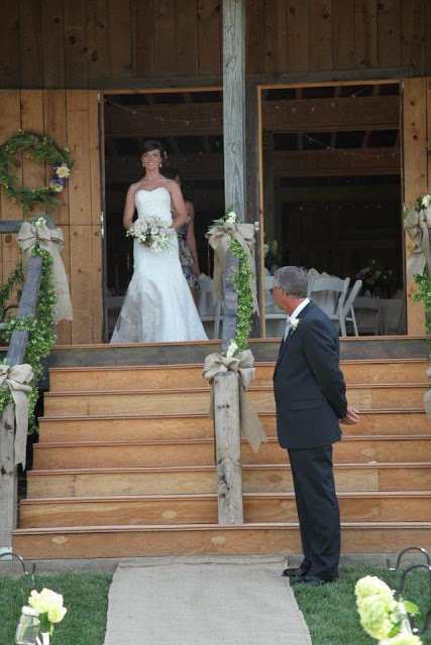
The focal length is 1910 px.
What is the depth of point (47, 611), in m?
4.879
